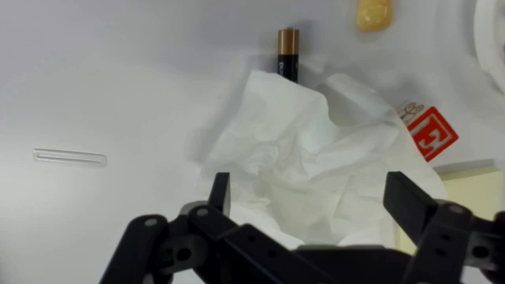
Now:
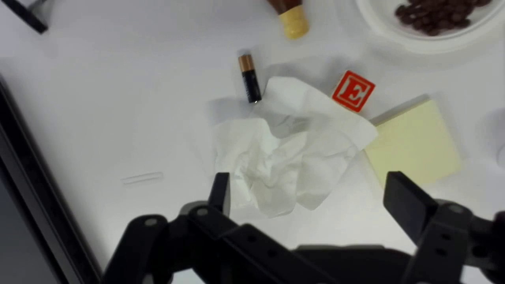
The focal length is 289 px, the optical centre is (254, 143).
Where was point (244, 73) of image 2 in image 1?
[281, 57]
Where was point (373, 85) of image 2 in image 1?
[456, 136]
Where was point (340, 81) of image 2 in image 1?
[418, 117]
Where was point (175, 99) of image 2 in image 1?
[159, 58]
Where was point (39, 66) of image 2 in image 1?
out of view
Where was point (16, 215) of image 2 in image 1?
out of view
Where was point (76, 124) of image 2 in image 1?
out of view
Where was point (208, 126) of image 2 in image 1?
[198, 114]
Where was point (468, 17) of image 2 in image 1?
out of view
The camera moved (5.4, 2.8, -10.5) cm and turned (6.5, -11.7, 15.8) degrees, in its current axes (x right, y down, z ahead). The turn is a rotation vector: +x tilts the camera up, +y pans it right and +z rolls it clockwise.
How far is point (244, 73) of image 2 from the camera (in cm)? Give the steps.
Match in image 1: (281, 57)
Lens distortion: small
With the camera's turn undone = (281, 57) rotated by (-6.5, 11.7, -15.8) degrees = (320, 77)
Disparity in x = 320 − 244 = 76 px
Pixels from centre = 320 − 254 = 66 px
Depth = (focal length × move right − pixels from centre × move ahead) / disparity = (289 × 5.4 − 66 × (-10.5)) / 76 = (1560.6 − (-693)) / 76 = 2253.6 / 76 = 29.7 cm
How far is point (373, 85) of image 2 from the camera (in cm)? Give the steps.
Match in image 1: (456, 136)
Lens distortion: small
With the camera's turn undone = (456, 136) rotated by (-6.5, 11.7, -15.8) degrees = (550, 96)
Disparity in x = 550 − 373 = 177 px
Pixels from centre = 550 − 254 = 296 px
Depth = (focal length × move right − pixels from centre × move ahead) / disparity = (289 × 5.4 − 296 × (-10.5)) / 177 = (1560.6 − (-3108)) / 177 = 4668.6 / 177 = 26.4 cm
